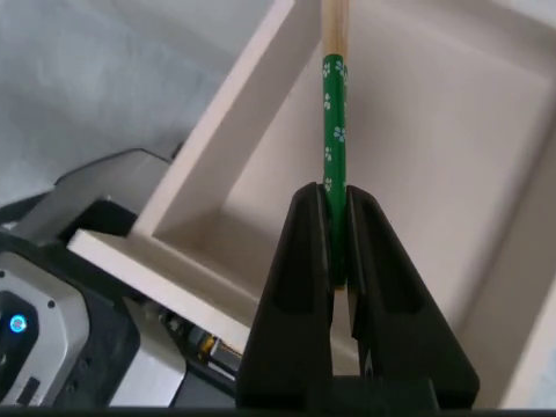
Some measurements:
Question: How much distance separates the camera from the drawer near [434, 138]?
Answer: The range from the camera to the drawer near [434, 138] is 455 mm.

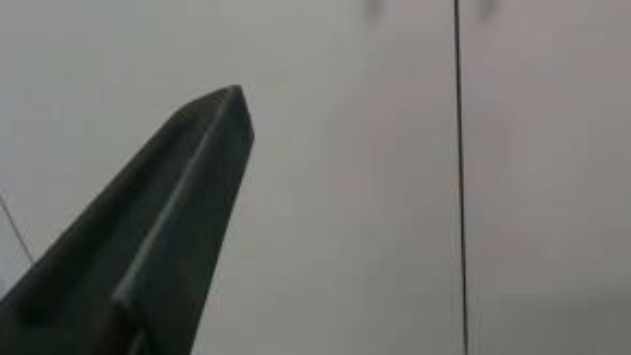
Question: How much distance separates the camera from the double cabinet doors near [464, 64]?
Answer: The range from the camera to the double cabinet doors near [464, 64] is 521 mm.

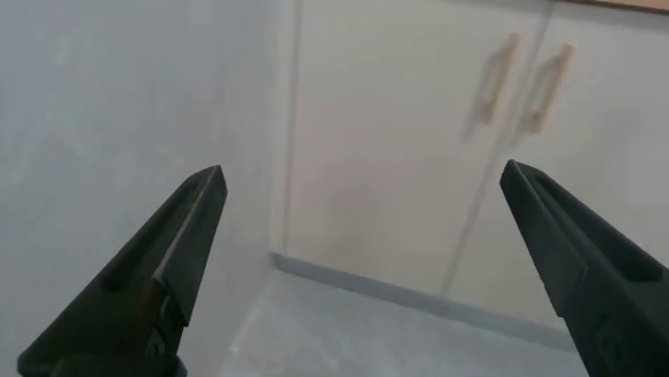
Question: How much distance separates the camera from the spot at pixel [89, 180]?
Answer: The range from the camera to the spot at pixel [89, 180] is 350 mm.

